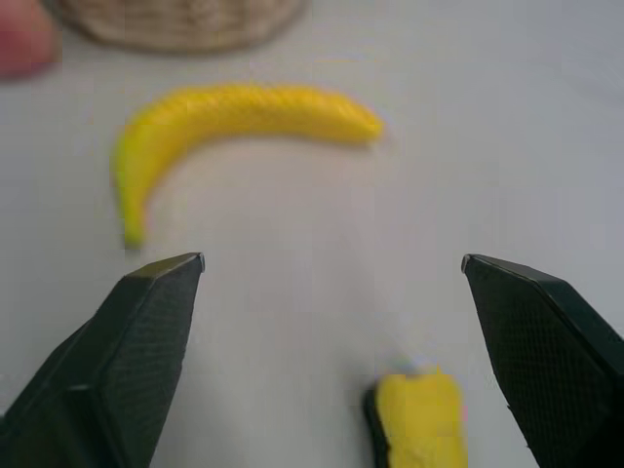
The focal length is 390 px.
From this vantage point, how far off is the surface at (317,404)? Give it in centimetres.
approximately 16.4cm

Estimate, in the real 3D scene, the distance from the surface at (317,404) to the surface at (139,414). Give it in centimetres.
approximately 11.4cm

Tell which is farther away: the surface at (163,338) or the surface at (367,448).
the surface at (367,448)

